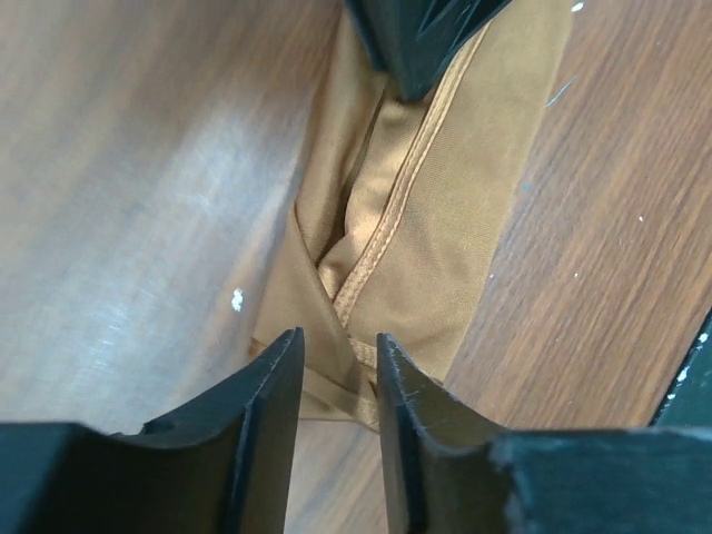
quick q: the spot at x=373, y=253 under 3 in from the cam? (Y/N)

N

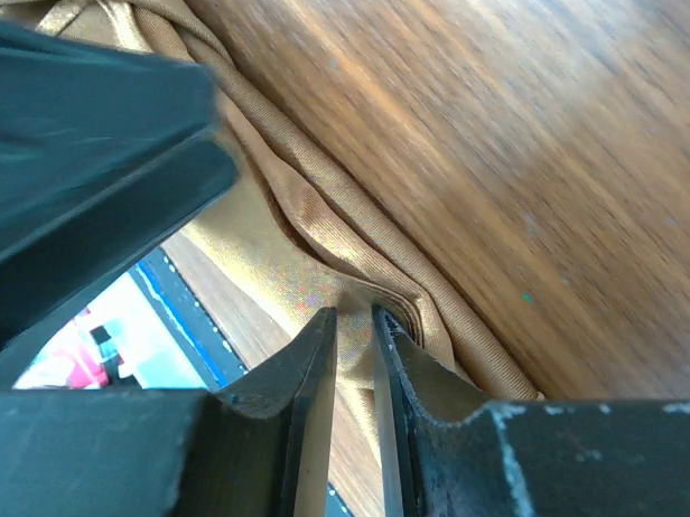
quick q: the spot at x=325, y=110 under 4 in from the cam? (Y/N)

N

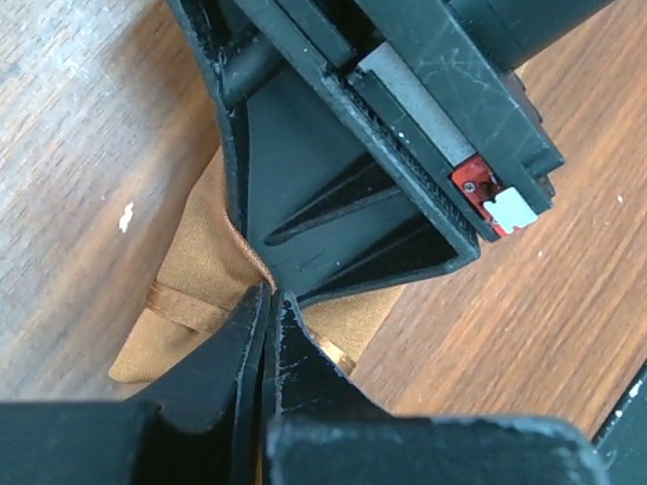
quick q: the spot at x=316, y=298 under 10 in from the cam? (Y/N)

Y

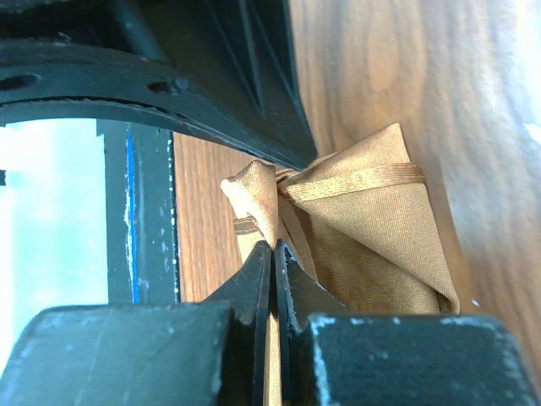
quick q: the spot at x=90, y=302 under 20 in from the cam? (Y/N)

Y

